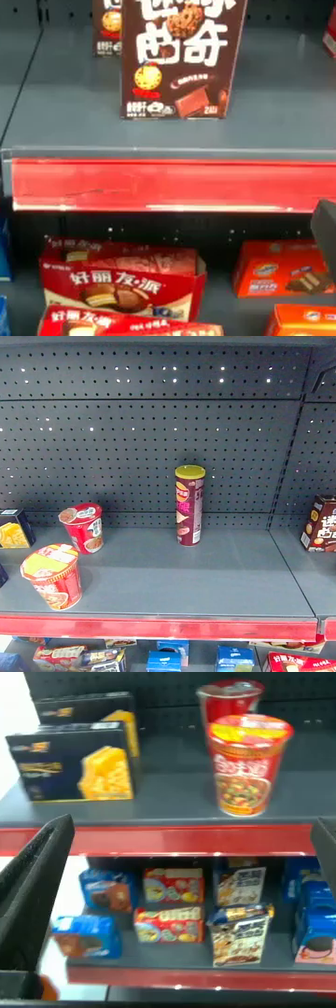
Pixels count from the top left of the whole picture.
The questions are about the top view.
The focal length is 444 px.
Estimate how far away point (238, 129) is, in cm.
38.6
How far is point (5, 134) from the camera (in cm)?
37.6
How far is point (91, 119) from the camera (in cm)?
39.6
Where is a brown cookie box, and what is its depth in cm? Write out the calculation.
Pixel: (175, 50)
Edges: (122, 50), (237, 50)
Apparent size = 237 - 122 = 115 px
Physical size ≈ 9.6 cm
Depth = focal length * physical size / apparent size = 444 * 9.6 / 115 = 37.1 cm
